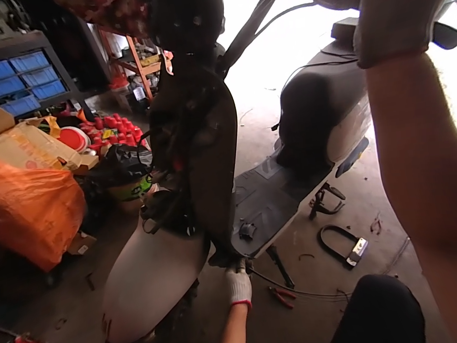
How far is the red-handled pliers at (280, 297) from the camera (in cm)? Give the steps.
Opposite edges: (268, 288), (293, 306)
Real size across the view ≈ 13.6 cm
Apparent size = √((293 − 268)² + (306 − 288)²) = 31 px
Focal length ≈ 200 px
Depth = focal length × real size / apparent size = 200 × 13.6 / 31 = 87.7 cm
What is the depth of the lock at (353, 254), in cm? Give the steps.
Opposite edges: (317, 233), (362, 256)
Real size across the view ≈ 26.3 cm
Apparent size = √((362 − 317)² + (256 − 233)²) = 51 px
Depth = focal length × real size / apparent size = 200 × 26.3 / 51 = 103.1 cm
